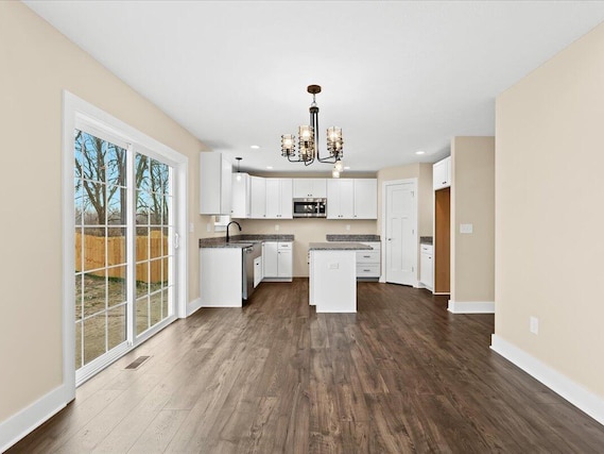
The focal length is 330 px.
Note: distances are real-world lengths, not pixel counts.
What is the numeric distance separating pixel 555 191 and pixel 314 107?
6.61 feet

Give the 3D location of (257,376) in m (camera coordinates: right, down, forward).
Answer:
(-0.34, 1.17, 2.63)

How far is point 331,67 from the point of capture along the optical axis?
8.64ft

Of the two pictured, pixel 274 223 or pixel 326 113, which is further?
pixel 274 223

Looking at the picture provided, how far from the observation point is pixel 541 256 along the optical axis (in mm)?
2541

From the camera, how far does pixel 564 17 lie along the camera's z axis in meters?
1.97

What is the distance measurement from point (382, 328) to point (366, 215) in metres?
3.78

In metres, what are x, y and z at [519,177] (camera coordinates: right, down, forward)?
(1.90, -0.43, 2.82)

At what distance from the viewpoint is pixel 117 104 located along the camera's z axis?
289 cm

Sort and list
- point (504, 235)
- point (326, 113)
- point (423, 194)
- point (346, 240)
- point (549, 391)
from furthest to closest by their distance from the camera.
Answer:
point (346, 240), point (423, 194), point (326, 113), point (504, 235), point (549, 391)

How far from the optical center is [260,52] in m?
2.42

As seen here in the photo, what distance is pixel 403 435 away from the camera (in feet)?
6.06

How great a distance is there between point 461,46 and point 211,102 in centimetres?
232

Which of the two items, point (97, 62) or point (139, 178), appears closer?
point (97, 62)

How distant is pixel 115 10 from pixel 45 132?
2.80 feet

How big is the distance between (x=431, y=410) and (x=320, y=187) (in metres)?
5.69

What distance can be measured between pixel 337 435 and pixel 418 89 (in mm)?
2839

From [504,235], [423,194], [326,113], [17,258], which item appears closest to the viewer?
[17,258]

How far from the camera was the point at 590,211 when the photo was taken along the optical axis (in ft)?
6.82

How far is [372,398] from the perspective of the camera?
88.9 inches

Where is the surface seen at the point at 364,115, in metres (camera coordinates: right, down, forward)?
(0.72, -1.27, 3.77)

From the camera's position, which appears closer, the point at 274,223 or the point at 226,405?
the point at 226,405

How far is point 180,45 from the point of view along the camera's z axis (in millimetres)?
2346
